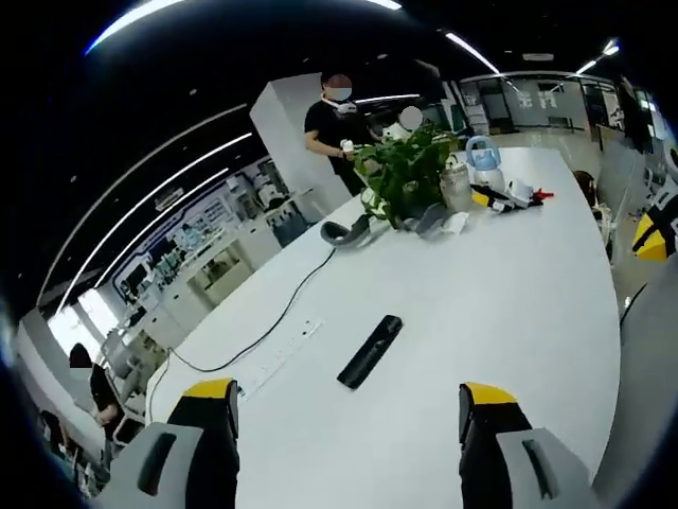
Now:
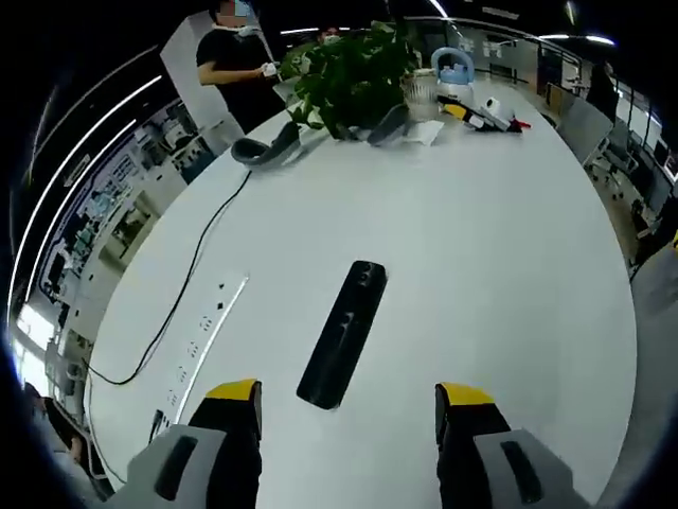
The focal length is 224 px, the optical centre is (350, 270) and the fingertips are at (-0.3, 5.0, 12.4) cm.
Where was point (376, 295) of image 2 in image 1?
[393, 335]
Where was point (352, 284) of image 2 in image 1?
[382, 327]
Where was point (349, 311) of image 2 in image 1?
[378, 340]
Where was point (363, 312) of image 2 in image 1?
[384, 343]
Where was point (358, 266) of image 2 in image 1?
[387, 318]
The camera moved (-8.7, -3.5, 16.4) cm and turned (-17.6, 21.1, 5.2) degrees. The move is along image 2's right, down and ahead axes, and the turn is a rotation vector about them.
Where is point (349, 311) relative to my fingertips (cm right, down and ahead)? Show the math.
In image 1: (378, 340)
Lens distortion: small
Without the rotation = (378, 340) rotated by (17.6, -21.1, -5.2) degrees = (297, 270)
Parallax in x = 297 − 349 = -52 px
Pixels from centre = 297 − 350 = -53 px
Depth = (focal length × move right − pixels from centre × move ahead) / parallax = (224 × (-8.7) − (-53) × 16.4) / (-52) = (-1948.8 − (-869.2)) / (-52) = -1079.6 / (-52) = 20.8 cm
Right of the camera = (x − centre x) × depth / focal length = (349 − 350) × 20.8 / 224 = -0.1 cm
Down from the camera = (y − centre y) × depth / focal length = (311 − 270) × 20.8 / 224 = 3.8 cm
From the fingertips = (right, down, depth) − fingertips = (-0.1, 3.8, 20.8) − (-0.3, 5.0, 12.4) = (0.2, -1.2, 8.4) cm
Is that point where the fingertips would close? no
